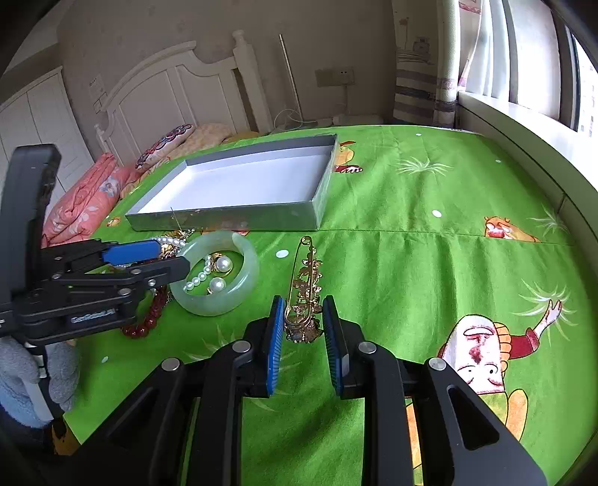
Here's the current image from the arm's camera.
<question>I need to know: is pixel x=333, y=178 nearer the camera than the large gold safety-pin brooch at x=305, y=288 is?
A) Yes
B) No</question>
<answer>B</answer>
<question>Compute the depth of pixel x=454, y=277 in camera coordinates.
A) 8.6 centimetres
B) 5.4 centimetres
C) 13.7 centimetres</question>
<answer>C</answer>
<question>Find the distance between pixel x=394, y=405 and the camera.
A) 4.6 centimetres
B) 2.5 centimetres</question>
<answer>A</answer>
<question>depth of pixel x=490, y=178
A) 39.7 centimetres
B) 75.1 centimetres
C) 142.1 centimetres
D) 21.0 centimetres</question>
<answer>D</answer>
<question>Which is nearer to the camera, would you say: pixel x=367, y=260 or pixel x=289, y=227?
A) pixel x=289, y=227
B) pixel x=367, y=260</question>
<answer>B</answer>
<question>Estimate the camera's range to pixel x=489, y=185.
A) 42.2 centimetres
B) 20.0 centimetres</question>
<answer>B</answer>
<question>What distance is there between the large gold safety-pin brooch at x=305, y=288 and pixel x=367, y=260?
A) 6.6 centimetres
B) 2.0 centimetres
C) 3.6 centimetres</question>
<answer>A</answer>
